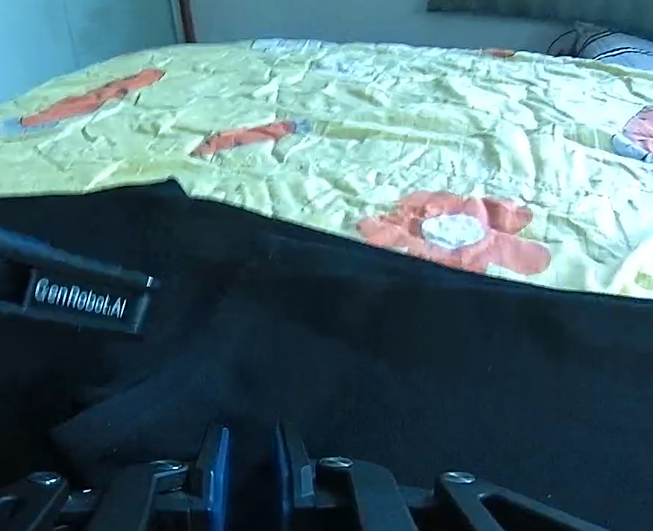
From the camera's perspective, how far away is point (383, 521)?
0.074 meters

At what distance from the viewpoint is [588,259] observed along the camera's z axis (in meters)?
0.255

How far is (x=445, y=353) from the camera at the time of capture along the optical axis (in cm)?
20.9

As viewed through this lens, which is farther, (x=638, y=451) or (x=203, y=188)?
(x=203, y=188)

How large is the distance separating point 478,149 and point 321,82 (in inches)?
9.30

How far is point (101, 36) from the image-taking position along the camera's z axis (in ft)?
3.999

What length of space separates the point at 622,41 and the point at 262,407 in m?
1.175

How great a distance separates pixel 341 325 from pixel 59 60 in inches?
46.15

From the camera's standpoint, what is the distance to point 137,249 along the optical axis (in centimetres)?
27.5

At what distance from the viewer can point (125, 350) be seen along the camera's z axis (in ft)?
0.678

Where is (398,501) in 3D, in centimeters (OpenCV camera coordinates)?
(1.2, 3.6, 8.1)

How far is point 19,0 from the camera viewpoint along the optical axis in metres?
0.957

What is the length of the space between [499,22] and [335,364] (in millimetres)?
1325

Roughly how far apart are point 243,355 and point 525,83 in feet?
1.578

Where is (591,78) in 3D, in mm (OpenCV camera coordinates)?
(317, -222, 584)

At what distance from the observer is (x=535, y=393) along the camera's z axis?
18.2 centimetres

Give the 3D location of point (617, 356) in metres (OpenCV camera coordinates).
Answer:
(0.112, 0.032, 0.192)

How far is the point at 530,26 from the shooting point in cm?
124.1

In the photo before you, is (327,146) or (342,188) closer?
(342,188)

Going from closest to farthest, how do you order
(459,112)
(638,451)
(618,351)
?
(638,451)
(618,351)
(459,112)

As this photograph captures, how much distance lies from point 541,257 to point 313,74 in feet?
1.338

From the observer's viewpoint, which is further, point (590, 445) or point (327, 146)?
point (327, 146)

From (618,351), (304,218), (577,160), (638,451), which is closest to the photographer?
(638,451)
